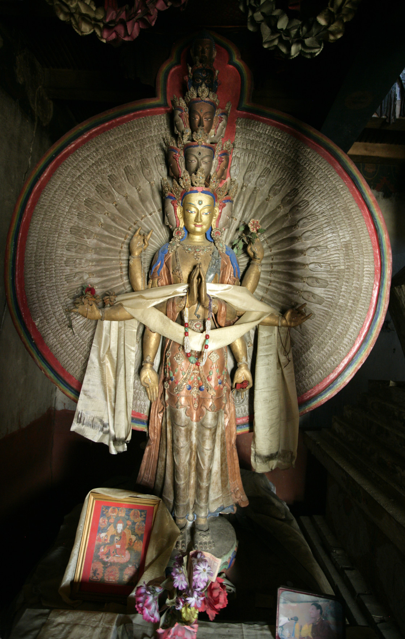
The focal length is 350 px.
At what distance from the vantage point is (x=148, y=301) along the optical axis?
2.21 meters

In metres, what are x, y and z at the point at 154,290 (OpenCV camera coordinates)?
(-0.30, -0.18, 2.21)

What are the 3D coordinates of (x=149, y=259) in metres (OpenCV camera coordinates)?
(-0.38, -0.44, 2.54)

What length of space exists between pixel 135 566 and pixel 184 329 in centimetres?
137

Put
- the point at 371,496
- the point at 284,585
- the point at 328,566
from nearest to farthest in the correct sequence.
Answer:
the point at 284,585 < the point at 371,496 < the point at 328,566

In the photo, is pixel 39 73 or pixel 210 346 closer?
pixel 210 346

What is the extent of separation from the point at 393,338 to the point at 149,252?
298 cm

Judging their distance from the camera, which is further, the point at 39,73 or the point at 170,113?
the point at 39,73

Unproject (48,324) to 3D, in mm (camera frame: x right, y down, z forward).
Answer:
(-1030, 33, 2350)

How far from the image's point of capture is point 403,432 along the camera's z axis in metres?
2.37

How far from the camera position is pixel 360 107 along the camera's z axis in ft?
7.73

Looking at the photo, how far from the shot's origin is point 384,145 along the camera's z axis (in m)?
3.84

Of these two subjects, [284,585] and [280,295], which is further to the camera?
[280,295]

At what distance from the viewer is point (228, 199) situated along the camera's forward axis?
93.1 inches

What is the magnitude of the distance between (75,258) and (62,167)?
1.92ft

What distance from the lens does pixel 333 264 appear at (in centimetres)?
236

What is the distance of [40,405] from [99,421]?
1447 millimetres

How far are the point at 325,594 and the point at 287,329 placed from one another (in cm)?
147

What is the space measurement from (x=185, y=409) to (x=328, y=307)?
1180 millimetres

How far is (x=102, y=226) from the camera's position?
2.42 meters

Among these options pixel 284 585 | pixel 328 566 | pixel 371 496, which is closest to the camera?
pixel 284 585

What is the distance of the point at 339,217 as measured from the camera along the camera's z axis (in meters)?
2.32

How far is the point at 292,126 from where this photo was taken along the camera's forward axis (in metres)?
2.29
